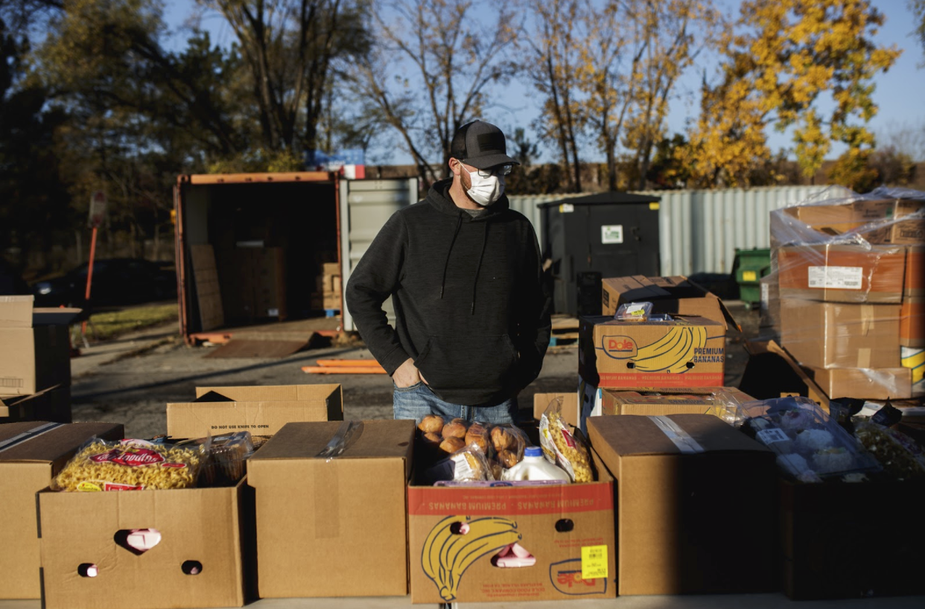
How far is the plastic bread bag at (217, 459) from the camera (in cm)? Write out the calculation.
Opposite edges: (188, 441), (252, 441)
Real size ≈ 19.4 cm
Apparent size = 252 - 188 = 64 px
Focal length ≈ 680 px
Distance = focal length × real size / apparent size = 680 × 19.4 / 64 = 206.1 cm
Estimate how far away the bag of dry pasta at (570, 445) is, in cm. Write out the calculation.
Opposite edges: (550, 401), (592, 481)
Real size ≈ 27.3 cm
Apparent size = √((592 - 550)² + (481 - 401)²) = 90 px
Distance = focal length × real size / apparent size = 680 × 27.3 / 90 = 206.3 cm
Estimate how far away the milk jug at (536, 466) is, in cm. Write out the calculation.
Opposite edges: (502, 475), (570, 478)
Real size ≈ 19.6 cm
Apparent size = √((570 - 502)² + (478 - 475)²) = 68 px
Distance = focal length × real size / apparent size = 680 × 19.6 / 68 = 196.0 cm
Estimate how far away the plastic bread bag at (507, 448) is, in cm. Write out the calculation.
Opposite edges: (504, 425), (504, 472)
Real size ≈ 15.5 cm
Apparent size = 472 - 425 = 47 px
Distance = focal length × real size / apparent size = 680 × 15.5 / 47 = 224.3 cm
